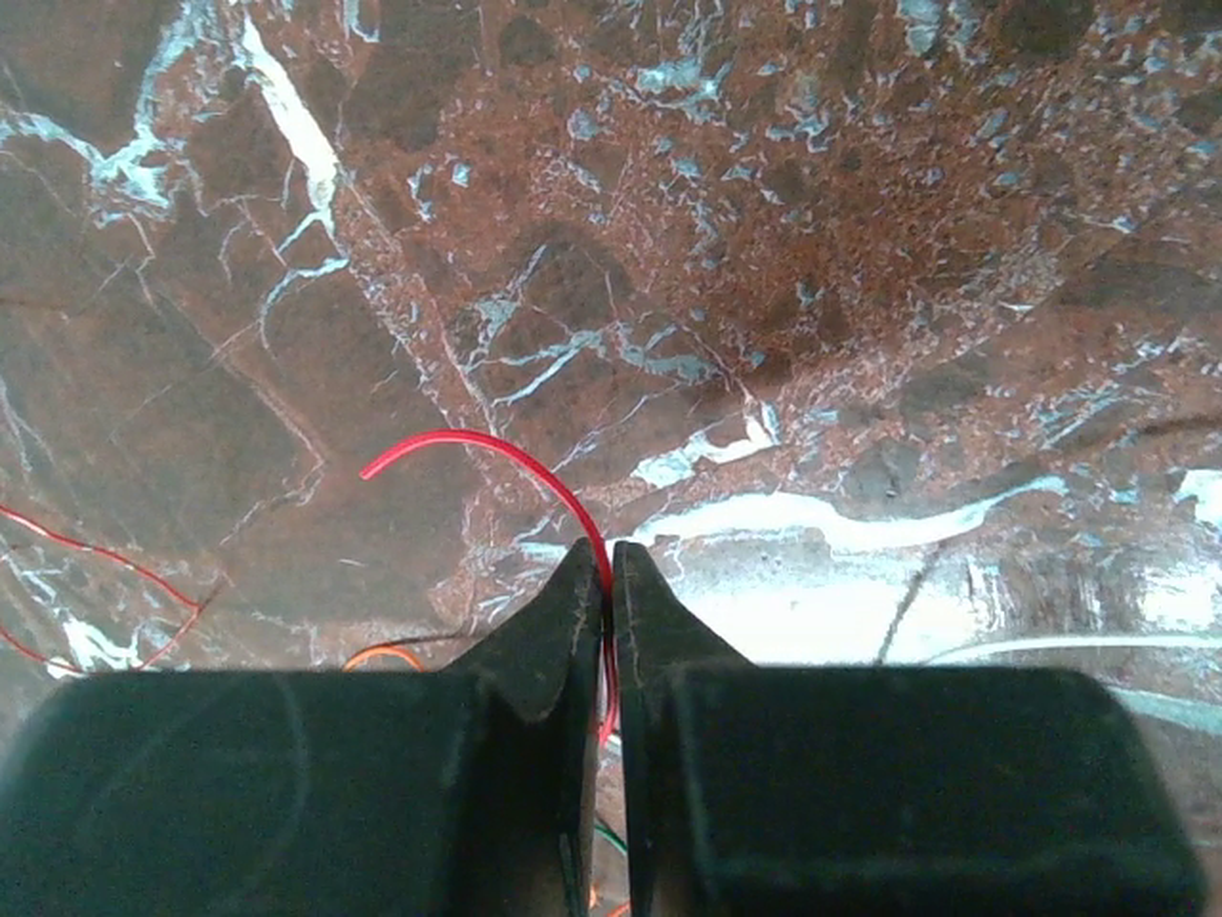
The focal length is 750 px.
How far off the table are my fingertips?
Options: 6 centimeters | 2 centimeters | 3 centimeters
3 centimeters
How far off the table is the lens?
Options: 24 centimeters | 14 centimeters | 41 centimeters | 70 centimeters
14 centimeters
